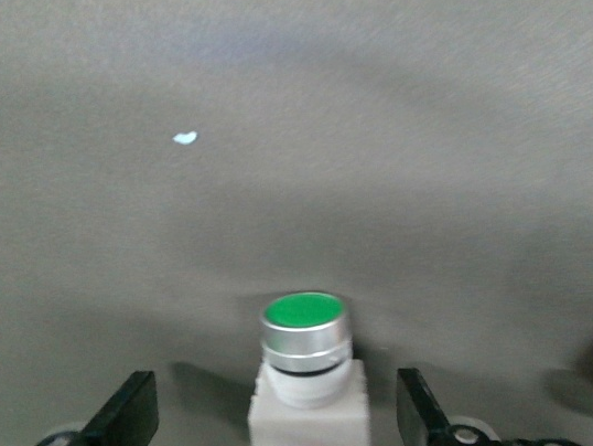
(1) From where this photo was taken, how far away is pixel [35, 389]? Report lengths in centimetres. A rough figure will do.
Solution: 16
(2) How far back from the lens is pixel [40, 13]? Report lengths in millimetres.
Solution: 128
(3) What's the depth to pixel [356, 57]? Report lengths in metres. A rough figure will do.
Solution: 0.12
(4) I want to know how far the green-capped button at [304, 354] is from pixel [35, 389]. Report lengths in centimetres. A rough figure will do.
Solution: 12
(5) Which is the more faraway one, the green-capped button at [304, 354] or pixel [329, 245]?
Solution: pixel [329, 245]
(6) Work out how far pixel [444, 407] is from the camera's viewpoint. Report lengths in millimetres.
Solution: 155
